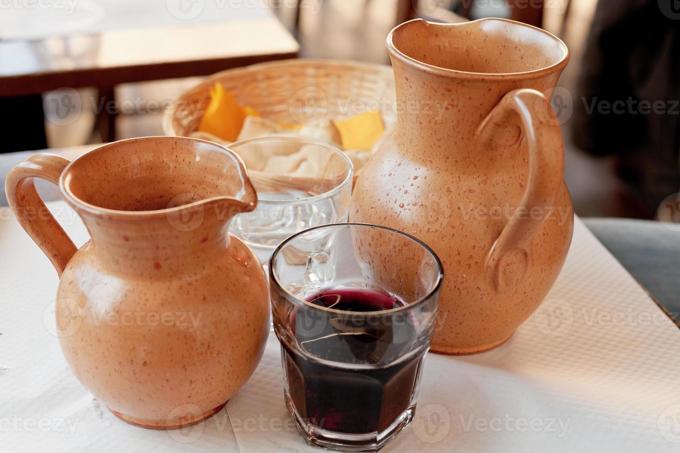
> In terms of distance from the camera, does the drinking glass located at (291,189) exceed the jug handle located at (537,183)? Reply YES or NO.
YES
> Need depth of the spot at (471,384) from the camera. Report lengths in cm.
Looks like 56cm.
> what depth is the large clay jug located at (474,171) at
Report lengths in cm.
Around 54cm.
> Which of the spot at (296,351) or the wicker basket is the shorter distance from the camera?
The spot at (296,351) is closer.
> quick q: the spot at (223,268) under 99cm from the cam? Reply YES or NO.
YES
> depth of the spot at (121,337)
Report lengths in cm.
48cm or so.
